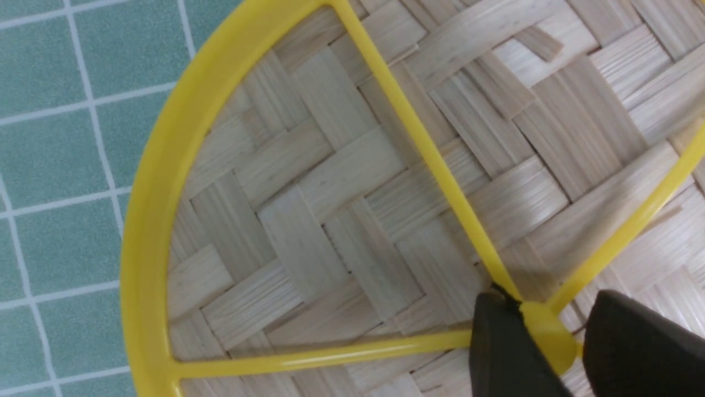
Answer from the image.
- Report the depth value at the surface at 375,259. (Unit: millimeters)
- In camera coordinates, the surface at 375,259 has a depth of 143mm.
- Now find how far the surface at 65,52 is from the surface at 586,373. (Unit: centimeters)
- Going straight from the surface at 586,373 to the surface at 65,52 covers 22.5cm.
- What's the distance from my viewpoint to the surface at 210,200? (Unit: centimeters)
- Looking through the camera, the surface at 210,200 is about 15.0cm away.
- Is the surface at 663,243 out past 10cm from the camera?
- yes
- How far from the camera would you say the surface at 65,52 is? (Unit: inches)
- Looking through the camera, the surface at 65,52 is about 8.3in away.
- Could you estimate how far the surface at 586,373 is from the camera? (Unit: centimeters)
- The range from the camera to the surface at 586,373 is 11.2cm.
